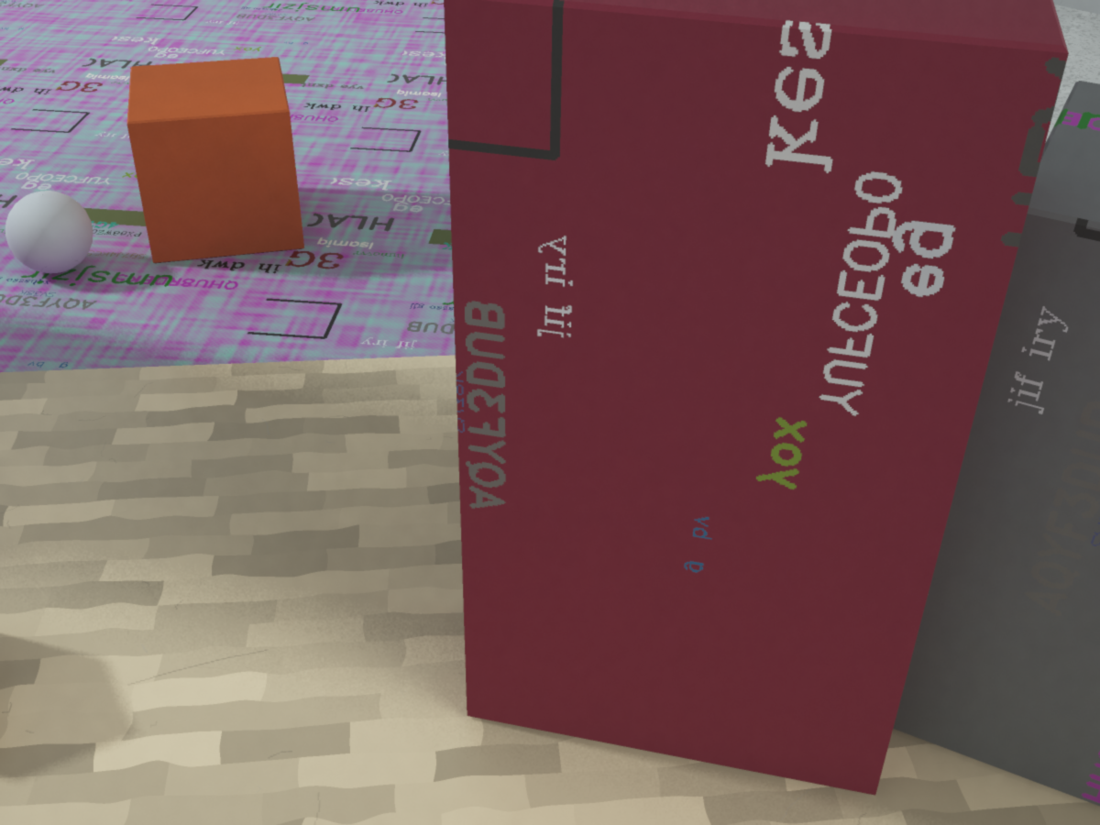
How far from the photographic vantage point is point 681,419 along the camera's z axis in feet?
0.745

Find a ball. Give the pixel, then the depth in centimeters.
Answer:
(49, 232), 43.5 centimeters

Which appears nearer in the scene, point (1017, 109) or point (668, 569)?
point (1017, 109)

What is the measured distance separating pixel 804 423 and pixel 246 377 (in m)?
0.227

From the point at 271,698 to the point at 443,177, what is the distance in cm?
28.6

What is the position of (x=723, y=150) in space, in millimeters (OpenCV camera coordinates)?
(27, -41, 196)

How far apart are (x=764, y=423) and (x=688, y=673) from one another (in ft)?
0.218

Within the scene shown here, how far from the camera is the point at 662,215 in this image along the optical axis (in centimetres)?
20.5

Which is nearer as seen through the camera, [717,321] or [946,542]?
[717,321]

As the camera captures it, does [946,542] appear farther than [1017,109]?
Yes

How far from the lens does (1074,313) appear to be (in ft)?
0.710

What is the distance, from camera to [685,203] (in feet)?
0.666

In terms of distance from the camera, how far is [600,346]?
0.728ft

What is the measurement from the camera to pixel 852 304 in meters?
0.206

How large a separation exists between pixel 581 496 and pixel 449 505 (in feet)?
0.368

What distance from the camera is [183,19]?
0.680 metres

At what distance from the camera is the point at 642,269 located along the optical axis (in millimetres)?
211

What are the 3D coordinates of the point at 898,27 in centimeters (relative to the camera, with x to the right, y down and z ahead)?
(5.0, -5.6, 18.2)
